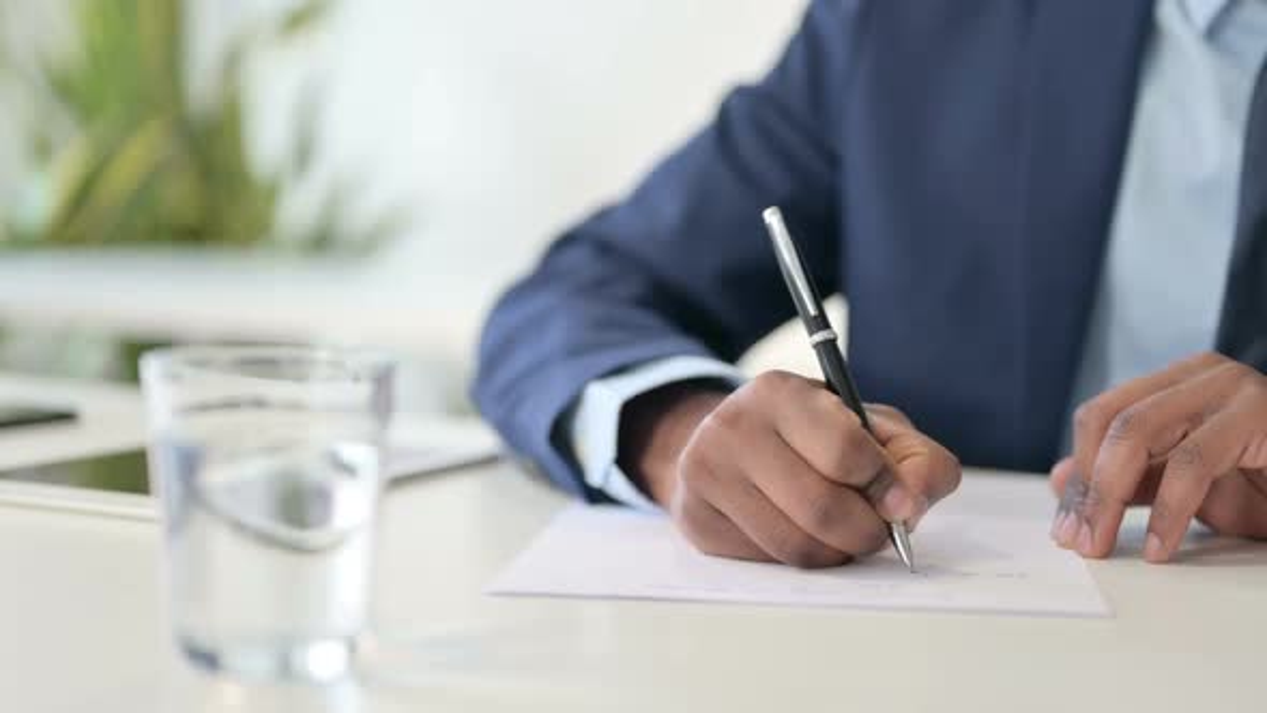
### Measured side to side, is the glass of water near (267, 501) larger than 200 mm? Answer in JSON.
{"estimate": false}

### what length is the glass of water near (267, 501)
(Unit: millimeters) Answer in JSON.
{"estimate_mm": 95}

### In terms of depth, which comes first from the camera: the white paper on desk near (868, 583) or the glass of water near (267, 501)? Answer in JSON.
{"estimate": "glass of water"}

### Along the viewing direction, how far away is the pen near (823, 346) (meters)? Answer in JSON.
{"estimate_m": 0.872}

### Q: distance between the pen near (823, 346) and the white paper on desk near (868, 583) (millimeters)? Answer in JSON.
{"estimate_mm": 93}

